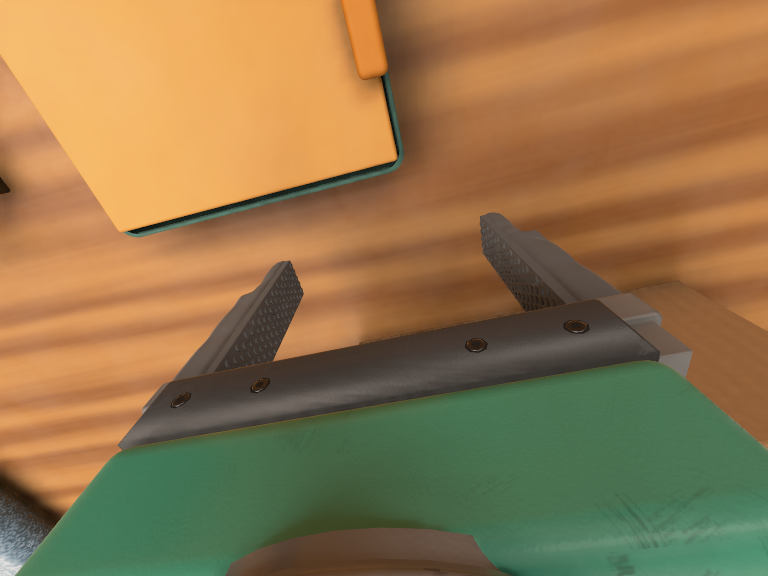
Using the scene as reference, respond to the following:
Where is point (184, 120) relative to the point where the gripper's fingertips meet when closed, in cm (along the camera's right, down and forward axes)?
(-10.3, -6.7, -2.6)

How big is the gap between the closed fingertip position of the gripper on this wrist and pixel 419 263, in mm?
61

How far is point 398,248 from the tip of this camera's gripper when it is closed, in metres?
0.051

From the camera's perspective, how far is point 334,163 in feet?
0.553

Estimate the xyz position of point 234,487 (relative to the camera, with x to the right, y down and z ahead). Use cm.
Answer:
(-2.4, 3.3, 5.1)

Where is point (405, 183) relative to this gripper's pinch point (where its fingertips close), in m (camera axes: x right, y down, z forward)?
(0.013, -0.052, 0.027)

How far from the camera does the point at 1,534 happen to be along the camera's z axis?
1.185 ft

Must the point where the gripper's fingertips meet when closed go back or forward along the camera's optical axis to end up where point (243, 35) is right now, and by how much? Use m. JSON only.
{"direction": "back", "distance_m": 0.042}

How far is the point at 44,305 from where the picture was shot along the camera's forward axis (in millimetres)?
260

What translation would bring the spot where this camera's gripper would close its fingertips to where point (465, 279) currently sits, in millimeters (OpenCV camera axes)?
(63, 12, 61)

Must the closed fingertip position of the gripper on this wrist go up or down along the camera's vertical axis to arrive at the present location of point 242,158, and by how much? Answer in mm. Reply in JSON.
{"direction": "up", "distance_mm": 51}

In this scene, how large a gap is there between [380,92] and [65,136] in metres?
0.165

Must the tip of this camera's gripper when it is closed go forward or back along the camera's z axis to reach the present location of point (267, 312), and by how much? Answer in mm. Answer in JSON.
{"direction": "back", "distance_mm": 40}

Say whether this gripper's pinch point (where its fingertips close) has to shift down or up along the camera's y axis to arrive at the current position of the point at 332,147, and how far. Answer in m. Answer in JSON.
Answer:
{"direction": "up", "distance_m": 0.056}

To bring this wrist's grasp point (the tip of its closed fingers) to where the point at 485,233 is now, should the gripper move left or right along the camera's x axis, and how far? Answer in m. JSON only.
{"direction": "right", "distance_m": 0.053}

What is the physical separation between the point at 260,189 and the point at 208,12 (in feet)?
0.252

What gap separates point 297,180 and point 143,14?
0.092 meters

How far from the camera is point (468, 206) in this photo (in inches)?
8.61

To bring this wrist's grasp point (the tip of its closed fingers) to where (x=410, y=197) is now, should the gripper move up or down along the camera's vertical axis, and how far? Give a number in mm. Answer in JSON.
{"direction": "up", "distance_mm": 44}

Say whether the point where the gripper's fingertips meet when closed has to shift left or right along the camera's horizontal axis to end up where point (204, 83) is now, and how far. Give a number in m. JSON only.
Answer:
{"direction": "left", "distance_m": 0.088}
